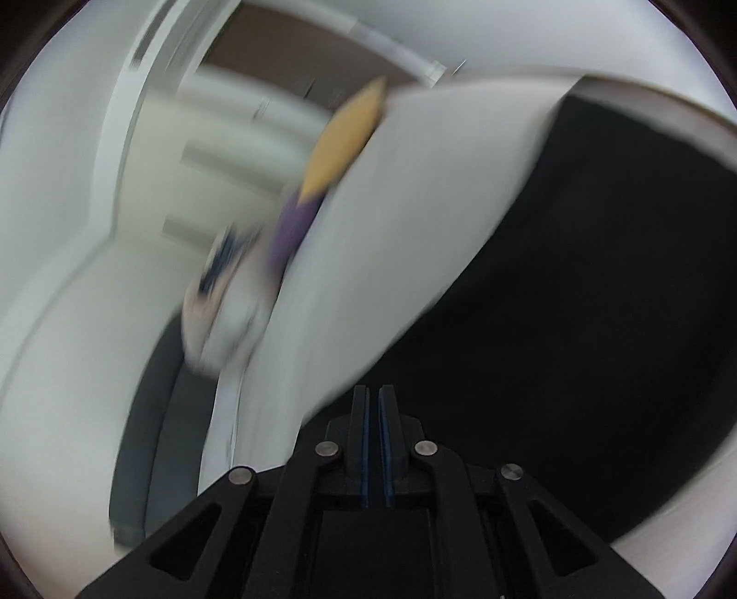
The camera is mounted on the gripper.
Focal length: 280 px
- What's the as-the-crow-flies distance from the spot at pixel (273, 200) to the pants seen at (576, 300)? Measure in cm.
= 260.2
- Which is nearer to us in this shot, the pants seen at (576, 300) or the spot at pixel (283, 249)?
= pants seen at (576, 300)
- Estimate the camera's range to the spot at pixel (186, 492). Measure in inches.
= 41.1
